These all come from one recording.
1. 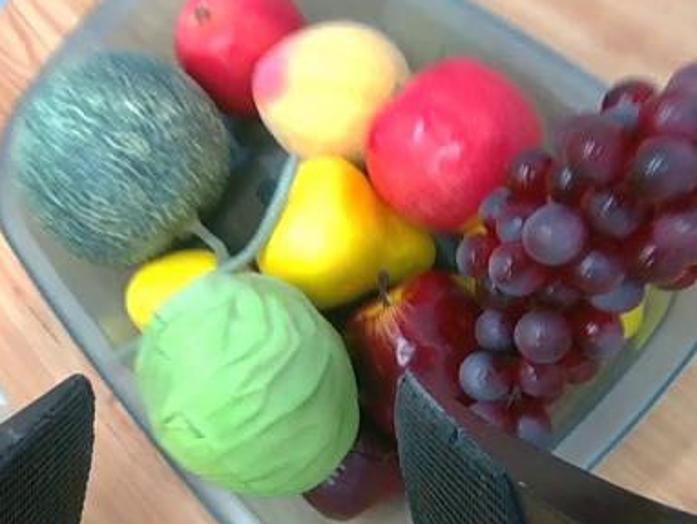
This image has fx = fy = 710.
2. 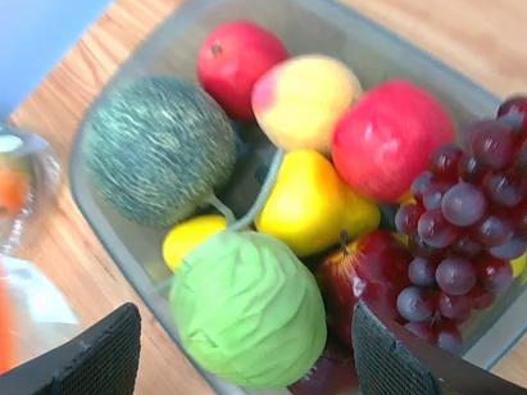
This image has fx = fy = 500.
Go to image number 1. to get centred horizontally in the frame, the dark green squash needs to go right.
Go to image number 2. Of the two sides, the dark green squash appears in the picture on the left.
